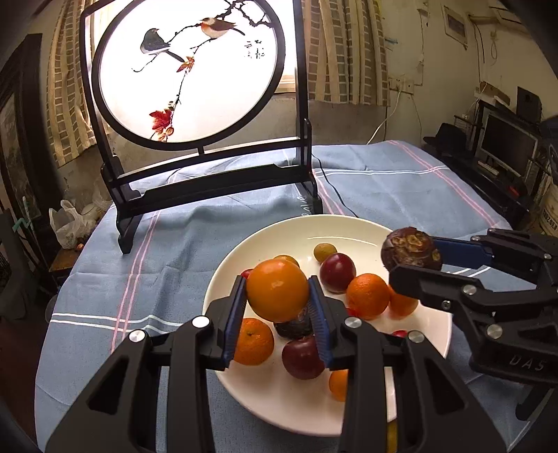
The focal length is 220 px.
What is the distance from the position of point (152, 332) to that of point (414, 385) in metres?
0.233

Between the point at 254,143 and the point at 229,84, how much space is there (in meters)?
0.106

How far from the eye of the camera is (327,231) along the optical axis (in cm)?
27.8

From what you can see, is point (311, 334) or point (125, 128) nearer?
point (311, 334)

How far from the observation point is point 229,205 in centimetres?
37.6

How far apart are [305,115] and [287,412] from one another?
0.371m

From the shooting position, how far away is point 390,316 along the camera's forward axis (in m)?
0.189

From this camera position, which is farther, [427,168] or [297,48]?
[427,168]

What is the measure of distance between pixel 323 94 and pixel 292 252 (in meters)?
0.779

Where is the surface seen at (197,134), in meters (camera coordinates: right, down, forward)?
(-0.119, -0.145, 0.290)

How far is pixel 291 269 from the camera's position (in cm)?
10.8

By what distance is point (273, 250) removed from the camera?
266mm

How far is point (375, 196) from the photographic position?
1.220ft

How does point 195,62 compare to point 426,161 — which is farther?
point 426,161

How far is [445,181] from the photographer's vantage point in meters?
0.395

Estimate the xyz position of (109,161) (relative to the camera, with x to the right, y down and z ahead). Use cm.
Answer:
(-27.8, -11.3, 26.6)

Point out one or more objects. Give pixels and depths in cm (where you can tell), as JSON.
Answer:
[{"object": "black cable", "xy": [339, 196]}, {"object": "black stand", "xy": [209, 188], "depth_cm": 35.0}, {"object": "white plate", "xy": [296, 230], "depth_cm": 27.8}]

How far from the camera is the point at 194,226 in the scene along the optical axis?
324 millimetres
